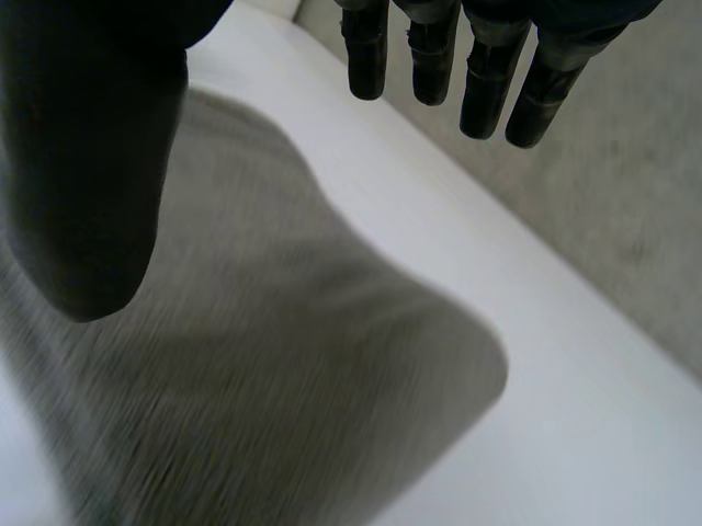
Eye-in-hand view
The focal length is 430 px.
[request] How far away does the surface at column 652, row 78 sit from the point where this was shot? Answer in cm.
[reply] 52 cm
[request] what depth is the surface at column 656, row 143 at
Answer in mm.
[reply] 528 mm
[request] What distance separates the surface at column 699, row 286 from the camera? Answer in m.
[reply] 0.53 m
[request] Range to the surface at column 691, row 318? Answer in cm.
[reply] 53 cm
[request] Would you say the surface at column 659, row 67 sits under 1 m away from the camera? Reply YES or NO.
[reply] YES
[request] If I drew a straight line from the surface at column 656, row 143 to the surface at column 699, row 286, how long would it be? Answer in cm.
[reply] 18 cm
